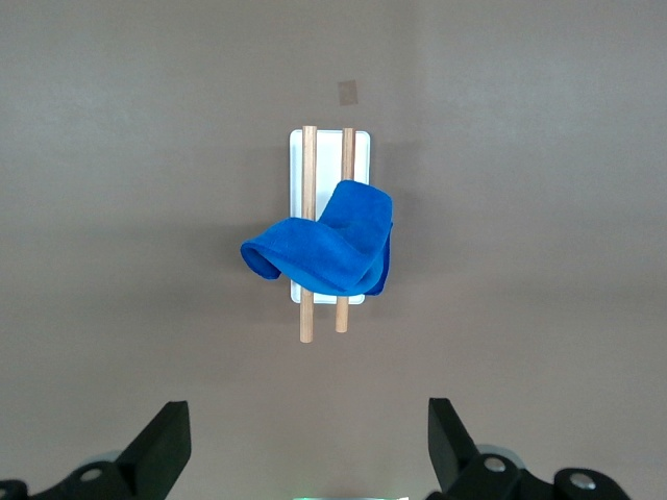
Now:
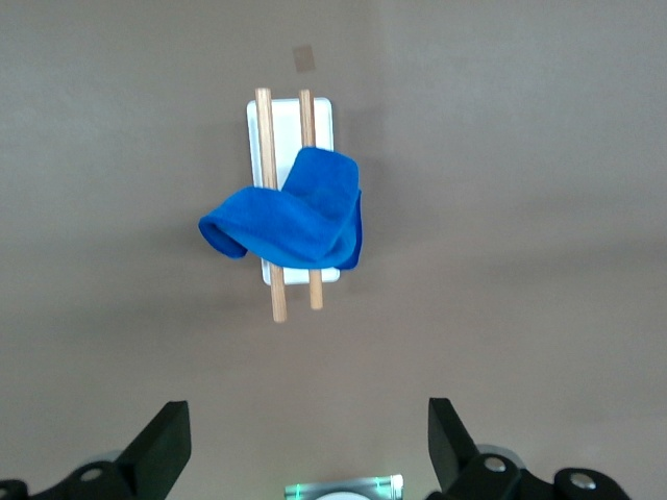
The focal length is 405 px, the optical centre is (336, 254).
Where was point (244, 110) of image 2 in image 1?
[287, 137]
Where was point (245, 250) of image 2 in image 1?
[279, 272]
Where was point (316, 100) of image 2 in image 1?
[357, 134]
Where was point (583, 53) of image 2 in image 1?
[620, 103]
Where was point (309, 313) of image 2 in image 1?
[333, 334]
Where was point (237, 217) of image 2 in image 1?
[277, 245]
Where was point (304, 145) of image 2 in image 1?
[343, 178]
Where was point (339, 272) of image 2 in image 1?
[364, 296]
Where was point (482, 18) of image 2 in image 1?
[522, 64]
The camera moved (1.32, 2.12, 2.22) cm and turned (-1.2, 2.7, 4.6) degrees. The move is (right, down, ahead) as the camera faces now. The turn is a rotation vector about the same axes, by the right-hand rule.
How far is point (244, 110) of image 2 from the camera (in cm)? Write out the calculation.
Same point in image 1: (287, 137)
Lens distortion: small
Corrected for the turn = (287, 137) rotated by (1.2, -2.7, -4.6) degrees = (257, 132)
Shift in y = 132 - 110 = 22 px
Pixels from centre = 132 - 254 = -122 px
Depth = (focal length * move down - pixels from centre * move ahead) / shift = (405 * 2.12 - (-122) * 2.22) / 22 = (858.6 - (-270.84)) / 22 = 1129.44 / 22 = 51.3 cm
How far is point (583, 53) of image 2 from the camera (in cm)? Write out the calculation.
Same point in image 1: (620, 103)
Lens distortion: small
Corrected for the turn = (620, 103) rotated by (1.2, -2.7, -4.6) degrees = (582, 77)
Shift in y = 77 - 53 = 24 px
Pixels from centre = 77 - 254 = -177 px
Depth = (focal length * move down - pixels from centre * move ahead) / shift = (405 * 2.12 - (-177) * 2.22) / 24 = (858.6 - (-392.94)) / 24 = 1251.54 / 24 = 52.1 cm
